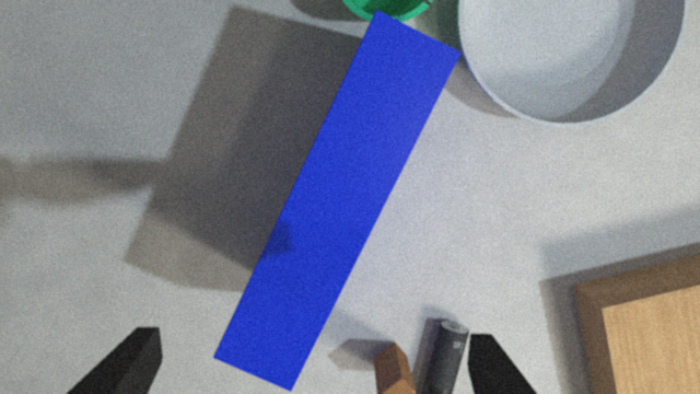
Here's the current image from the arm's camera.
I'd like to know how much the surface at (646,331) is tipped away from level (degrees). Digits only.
0
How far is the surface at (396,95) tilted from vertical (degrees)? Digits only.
90
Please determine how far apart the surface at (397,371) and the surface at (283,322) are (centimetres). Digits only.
12.7
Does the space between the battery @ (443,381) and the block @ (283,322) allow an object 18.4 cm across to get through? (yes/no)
No
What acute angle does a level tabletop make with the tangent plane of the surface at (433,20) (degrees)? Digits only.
0
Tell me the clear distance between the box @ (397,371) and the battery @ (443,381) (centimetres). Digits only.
1.5
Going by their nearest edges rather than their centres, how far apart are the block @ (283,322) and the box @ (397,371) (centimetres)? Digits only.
6.5
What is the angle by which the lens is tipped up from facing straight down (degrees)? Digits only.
10
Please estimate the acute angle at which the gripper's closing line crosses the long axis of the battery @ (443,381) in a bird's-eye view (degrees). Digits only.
79
